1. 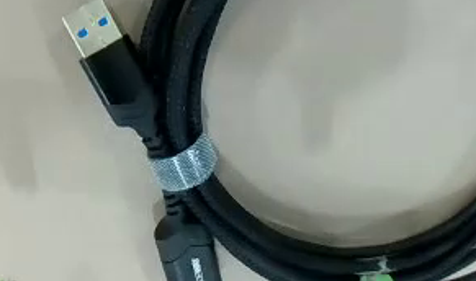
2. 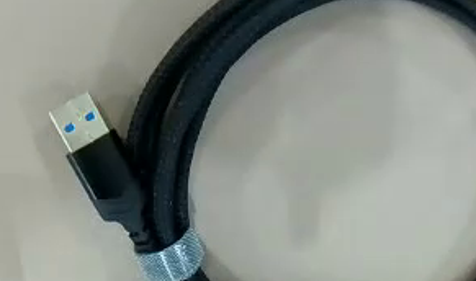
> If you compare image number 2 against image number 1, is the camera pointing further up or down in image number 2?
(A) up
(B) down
A
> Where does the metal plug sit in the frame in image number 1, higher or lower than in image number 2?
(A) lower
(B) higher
B
